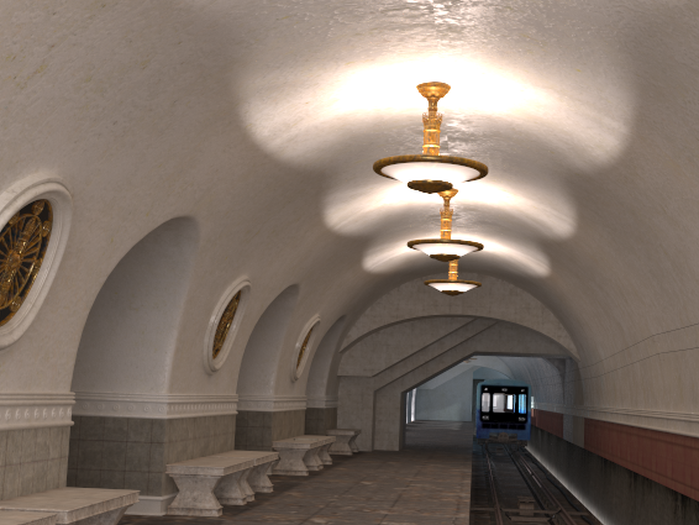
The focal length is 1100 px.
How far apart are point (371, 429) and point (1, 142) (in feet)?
64.0

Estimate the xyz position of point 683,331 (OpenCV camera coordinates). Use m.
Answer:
(3.67, 0.76, 11.84)

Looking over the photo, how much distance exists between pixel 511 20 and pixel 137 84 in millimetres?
2618

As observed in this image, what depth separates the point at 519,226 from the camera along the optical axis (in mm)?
16108

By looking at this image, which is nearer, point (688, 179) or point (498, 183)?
point (688, 179)

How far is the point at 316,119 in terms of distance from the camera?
32.8 ft

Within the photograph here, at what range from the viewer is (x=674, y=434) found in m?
13.0

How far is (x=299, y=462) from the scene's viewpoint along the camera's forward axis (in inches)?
680

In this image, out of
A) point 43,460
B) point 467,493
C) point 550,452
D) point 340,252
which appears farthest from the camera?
point 550,452

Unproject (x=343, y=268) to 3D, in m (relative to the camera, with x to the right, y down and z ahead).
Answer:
(-0.09, 0.10, 17.95)

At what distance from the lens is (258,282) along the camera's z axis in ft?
45.5

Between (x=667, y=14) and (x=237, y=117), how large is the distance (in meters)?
3.80

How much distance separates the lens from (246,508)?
12205 millimetres

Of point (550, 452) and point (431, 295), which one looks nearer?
point (431, 295)

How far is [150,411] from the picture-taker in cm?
1140

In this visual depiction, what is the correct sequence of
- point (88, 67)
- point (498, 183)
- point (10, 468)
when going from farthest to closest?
point (498, 183)
point (10, 468)
point (88, 67)

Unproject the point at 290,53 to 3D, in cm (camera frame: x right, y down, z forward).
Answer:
(-43, -155, 819)

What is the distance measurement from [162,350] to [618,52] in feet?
19.6

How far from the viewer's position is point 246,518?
11.3 metres

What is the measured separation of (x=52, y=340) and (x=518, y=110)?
4547 mm

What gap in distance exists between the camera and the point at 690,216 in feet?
30.7

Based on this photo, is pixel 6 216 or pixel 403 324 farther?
pixel 403 324

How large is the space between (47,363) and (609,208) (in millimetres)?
6241
